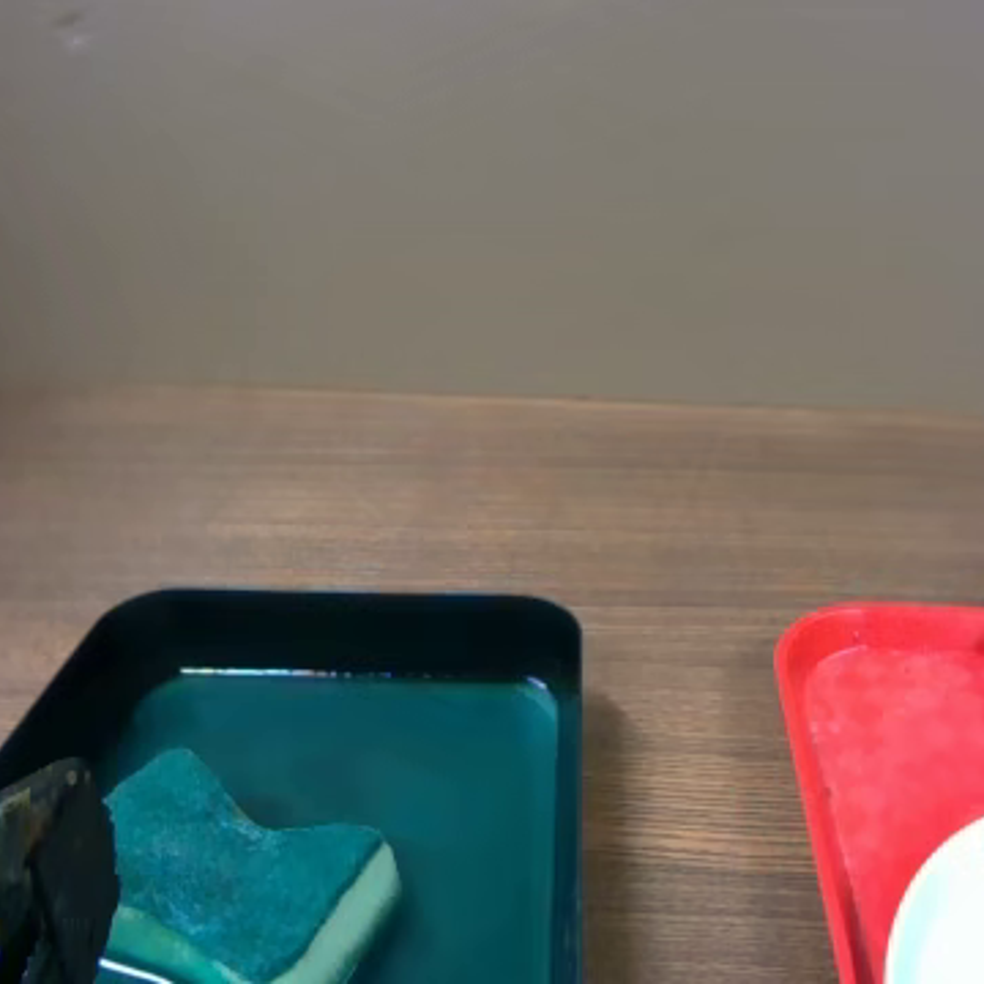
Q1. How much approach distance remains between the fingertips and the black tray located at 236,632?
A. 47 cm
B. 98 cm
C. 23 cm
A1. C.

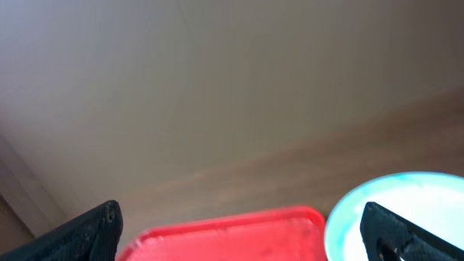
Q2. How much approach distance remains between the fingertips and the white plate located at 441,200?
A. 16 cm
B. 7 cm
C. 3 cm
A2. A.

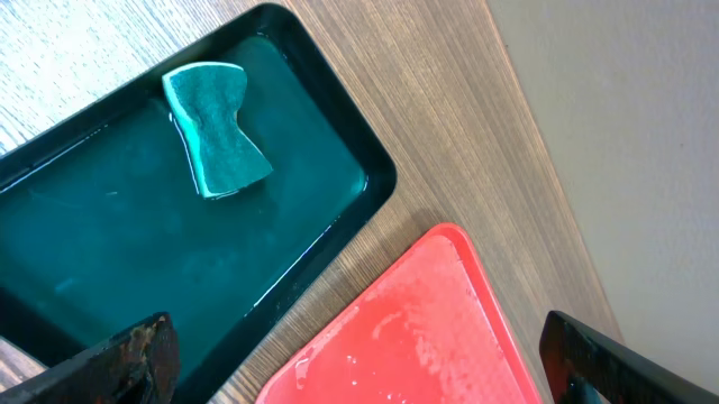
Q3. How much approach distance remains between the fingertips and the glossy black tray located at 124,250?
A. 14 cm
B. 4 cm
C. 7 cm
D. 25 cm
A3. A.

